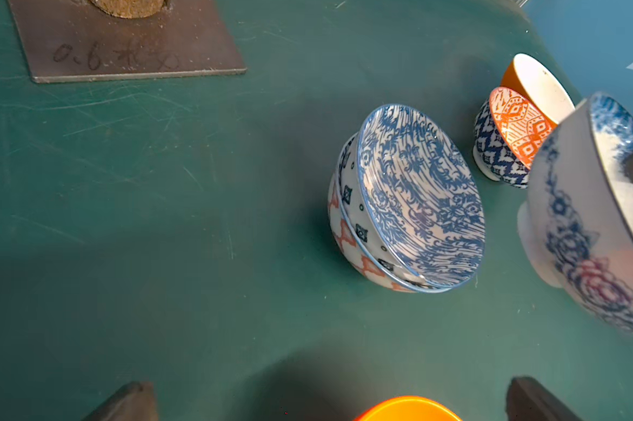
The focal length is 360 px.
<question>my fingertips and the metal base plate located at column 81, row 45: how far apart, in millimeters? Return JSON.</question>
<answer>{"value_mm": 247}</answer>
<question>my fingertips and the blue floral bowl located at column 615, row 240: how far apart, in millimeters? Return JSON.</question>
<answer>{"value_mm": 127}</answer>
